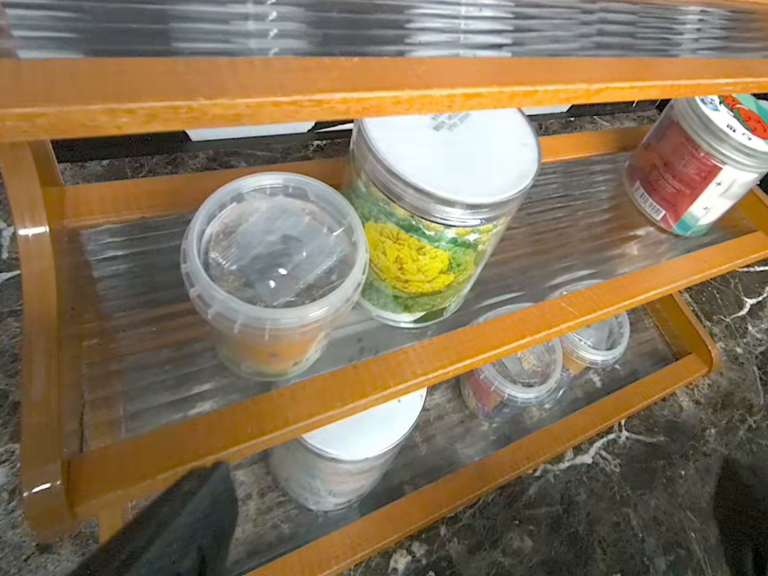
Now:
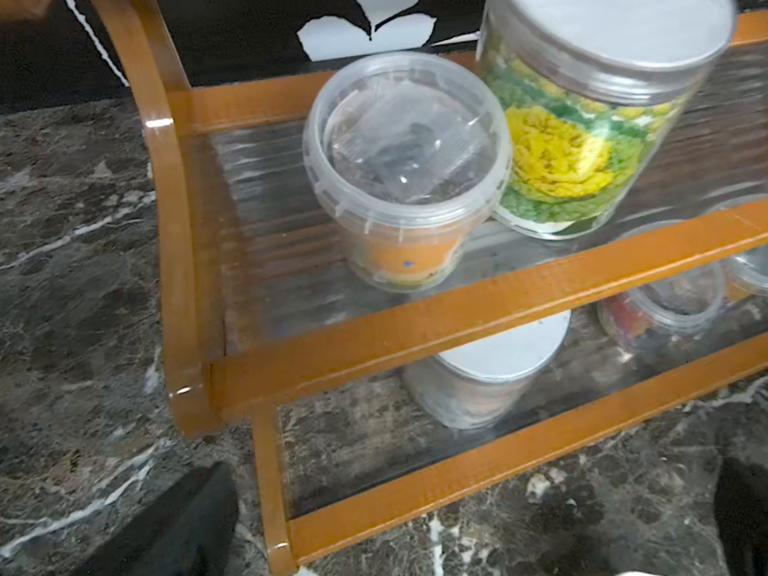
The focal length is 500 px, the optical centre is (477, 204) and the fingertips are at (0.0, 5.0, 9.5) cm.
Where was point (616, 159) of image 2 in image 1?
[455, 264]
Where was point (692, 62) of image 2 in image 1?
[506, 196]
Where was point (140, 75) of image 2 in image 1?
[19, 183]
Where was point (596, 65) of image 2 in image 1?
[433, 199]
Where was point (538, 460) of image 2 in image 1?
[399, 535]
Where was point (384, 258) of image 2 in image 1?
[251, 352]
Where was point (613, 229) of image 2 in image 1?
[466, 315]
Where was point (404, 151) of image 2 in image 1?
[274, 258]
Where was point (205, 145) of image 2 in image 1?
[74, 240]
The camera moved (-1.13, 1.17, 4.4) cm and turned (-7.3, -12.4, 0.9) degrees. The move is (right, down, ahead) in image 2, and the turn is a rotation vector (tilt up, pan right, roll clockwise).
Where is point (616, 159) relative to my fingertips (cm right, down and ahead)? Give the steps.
Same point in image 1: (455, 264)
Lens distortion: small
With the camera's turn undone = (455, 264) rotated by (7.3, 12.4, -0.9) degrees = (564, 200)
Parallax in x = 564 - 616 = -52 px
Pixels from centre = 564 - 477 = 87 px
Depth = (focal length * move right - pixels from centre * move ahead) / parallax = (500 * (-1.13) - 87 * 4.4) / (-52) = (-565 - 382.8) / (-52) = -947.8 / (-52) = 18.2 cm
Right of the camera = (x - centre x) * depth / focal length = (616 - 477) * 18.2 / 500 = 5.1 cm
Down from the camera = (y - centre y) * depth / focal length = (159 - 204) * 18.2 / 500 = -1.6 cm
Offset = (right, down, depth) - fingertips = (5.1, -1.6, 18.2) - (0.0, 5.0, 9.5) = (5.1, -6.6, 8.7) cm
Is that point where the fingertips would close? no
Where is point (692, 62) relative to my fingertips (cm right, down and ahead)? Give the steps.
Same point in image 1: (506, 196)
Lens distortion: small
With the camera's turn undone = (506, 196) rotated by (7.3, 12.4, -0.9) degrees = (618, 129)
Parallax in x = 618 - 692 = -74 px
Pixels from centre = 618 - 477 = 141 px
Depth = (focal length * move right - pixels from centre * move ahead) / parallax = (500 * (-1.13) - 141 * 4.4) / (-74) = (-565 - 620.4) / (-74) = -1185.4 / (-74) = 16.0 cm
Right of the camera: about 6.9 cm
Down from the camera: about -4.2 cm
Offset = (right, down, depth) - fingertips = (6.9, -4.2, 16.0) - (0.0, 5.0, 9.5) = (6.9, -9.2, 6.5) cm
Is that point where the fingertips would close? no
